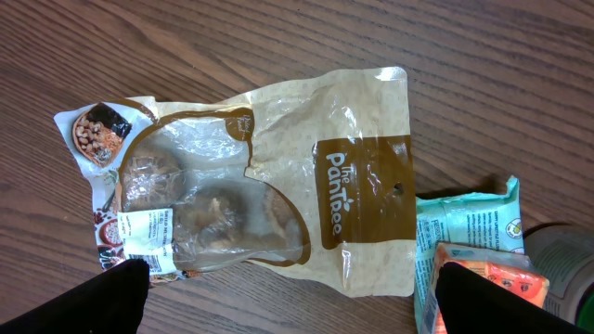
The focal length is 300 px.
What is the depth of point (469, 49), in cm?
19.8
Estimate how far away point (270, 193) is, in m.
0.20
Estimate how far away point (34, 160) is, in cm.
23.8
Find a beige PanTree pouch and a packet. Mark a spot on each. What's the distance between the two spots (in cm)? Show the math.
Beige PanTree pouch: at (261, 177), depth ≈ 19.9 cm
Packet: at (473, 219), depth ≈ 18.5 cm
Gap across the image ≈ 13.5 cm
Depth gap = 19.9 − 18.5 = 1.4 cm
Straight-line distance = √(gap across the image² + depth gap²) = √(13.5² + 1.4²) = 13.6 cm
